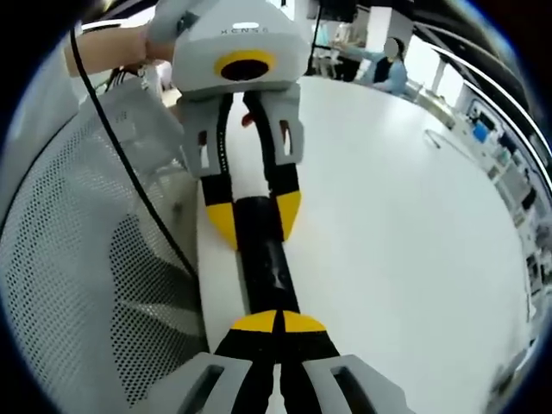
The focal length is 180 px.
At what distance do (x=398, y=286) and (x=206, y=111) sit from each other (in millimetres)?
222

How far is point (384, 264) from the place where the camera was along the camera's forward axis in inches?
6.28

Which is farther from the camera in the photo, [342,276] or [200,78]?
[342,276]

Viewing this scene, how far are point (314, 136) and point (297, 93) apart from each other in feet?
0.587

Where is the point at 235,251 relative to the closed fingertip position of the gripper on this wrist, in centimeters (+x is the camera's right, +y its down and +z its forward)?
(-4.8, -2.9, 3.1)

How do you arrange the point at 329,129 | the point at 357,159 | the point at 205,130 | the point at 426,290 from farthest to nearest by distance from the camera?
the point at 329,129 > the point at 357,159 > the point at 426,290 > the point at 205,130

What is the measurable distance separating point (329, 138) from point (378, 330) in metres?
0.276

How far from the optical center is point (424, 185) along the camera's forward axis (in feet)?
0.780

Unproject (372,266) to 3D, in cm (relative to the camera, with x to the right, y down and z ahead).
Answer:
(9.3, 4.3, 15.8)

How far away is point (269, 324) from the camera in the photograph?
8.2cm

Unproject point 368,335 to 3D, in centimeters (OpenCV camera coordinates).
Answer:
(8.0, 9.9, 12.2)

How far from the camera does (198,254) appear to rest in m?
0.154

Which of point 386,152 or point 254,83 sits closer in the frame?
point 254,83

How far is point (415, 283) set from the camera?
5.83 inches

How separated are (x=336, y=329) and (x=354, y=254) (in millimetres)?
72

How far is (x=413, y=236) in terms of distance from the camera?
0.179 m

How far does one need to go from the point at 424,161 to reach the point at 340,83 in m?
0.501

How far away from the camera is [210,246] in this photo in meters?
0.159

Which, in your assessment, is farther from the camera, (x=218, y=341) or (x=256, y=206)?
(x=256, y=206)

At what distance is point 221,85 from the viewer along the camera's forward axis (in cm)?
7.6

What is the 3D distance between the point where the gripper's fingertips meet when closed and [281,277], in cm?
1.7

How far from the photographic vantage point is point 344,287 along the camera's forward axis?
146 mm

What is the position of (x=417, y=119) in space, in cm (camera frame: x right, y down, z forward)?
(55.2, -40.1, 46.7)

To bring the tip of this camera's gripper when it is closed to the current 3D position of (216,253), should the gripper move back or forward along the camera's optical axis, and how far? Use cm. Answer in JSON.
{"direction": "forward", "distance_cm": 2.8}

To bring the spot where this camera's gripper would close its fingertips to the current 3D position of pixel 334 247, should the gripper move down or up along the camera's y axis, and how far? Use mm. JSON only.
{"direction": "up", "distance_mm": 31}

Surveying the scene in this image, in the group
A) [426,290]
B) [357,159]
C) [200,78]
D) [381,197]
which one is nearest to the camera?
[200,78]

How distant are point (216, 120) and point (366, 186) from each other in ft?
0.642
